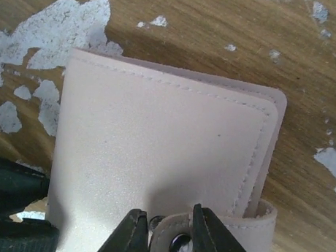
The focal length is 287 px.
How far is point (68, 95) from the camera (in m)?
0.101
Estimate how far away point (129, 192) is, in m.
0.100
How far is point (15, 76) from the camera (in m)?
0.121
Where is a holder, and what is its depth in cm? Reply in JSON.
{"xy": [160, 132], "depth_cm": 9.4}
